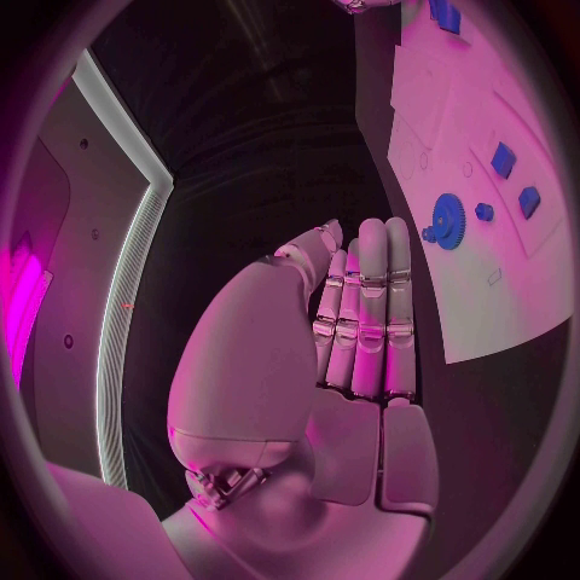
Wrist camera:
Question: For this image, determine the depth of pixel (425, 280). (Unit: centimeters) Answer in a sentence.
Answer: The depth of pixel (425, 280) is 24.3 cm.

Question: Looking at this photo, what's the depth of pixel (227, 196) in centimeters? Answer in a sentence.
Answer: Pixel (227, 196) has a depth from the camera of 100.5 cm.

Question: what depth is pixel (427, 244) at
(Unit: centimeters) Answer in a sentence.
Answer: In this image, the depth of pixel (427, 244) is roughly 22.2 cm.

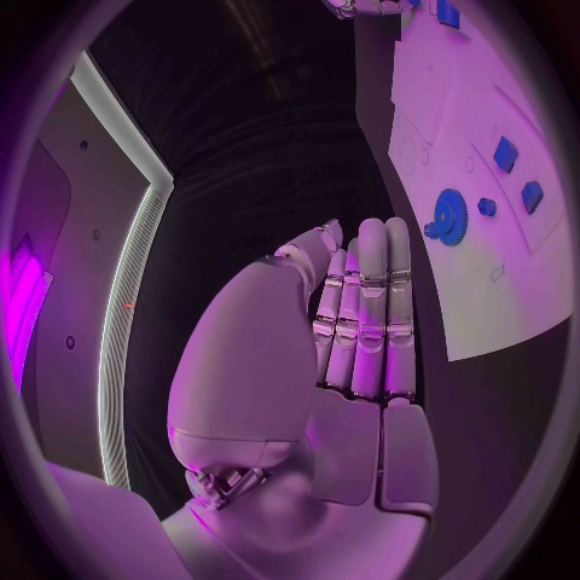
Question: For this image, determine the depth of pixel (201, 245). (Unit: centimeters) Answer in a sentence.
Answer: The depth of pixel (201, 245) is 94.3 cm.

Question: Looking at this photo, what's the depth of pixel (206, 170) in centimeters? Answer in a sentence.
Answer: Pixel (206, 170) has a depth from the camera of 120.3 cm.

Question: what depth is pixel (382, 164) at
(Unit: centimeters) Answer in a sentence.
Answer: In this image, the depth of pixel (382, 164) is roughly 35.4 cm.

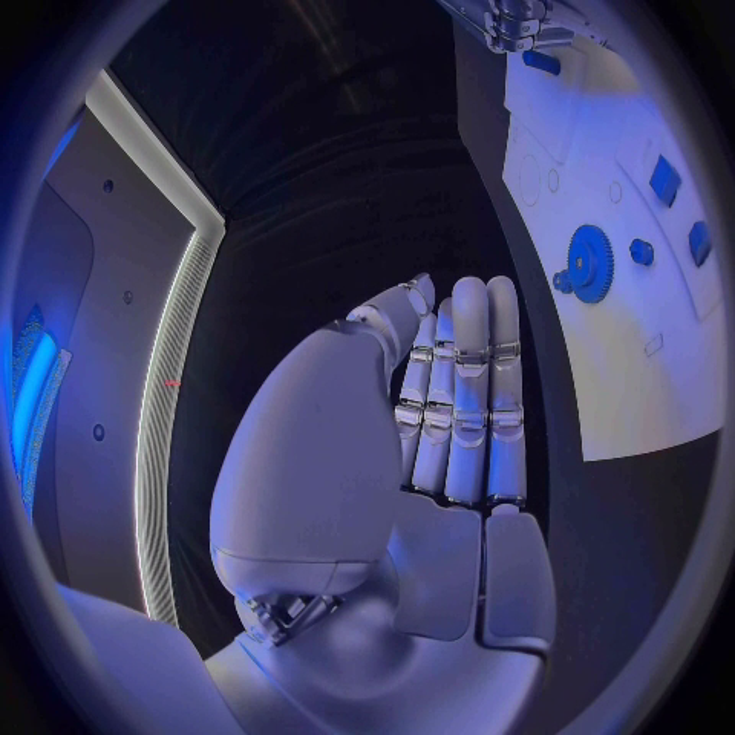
Question: For this image, determine the depth of pixel (545, 412). (Unit: centimeters) Answer in a sentence.
Answer: The depth of pixel (545, 412) is 25.6 cm.

Question: Looking at this photo, what's the depth of pixel (313, 305) in centimeters? Answer in a sentence.
Answer: Pixel (313, 305) has a depth from the camera of 82.5 cm.

Question: what depth is pixel (202, 417) at
(Unit: centimeters) Answer in a sentence.
Answer: In this image, the depth of pixel (202, 417) is roughly 91.7 cm.

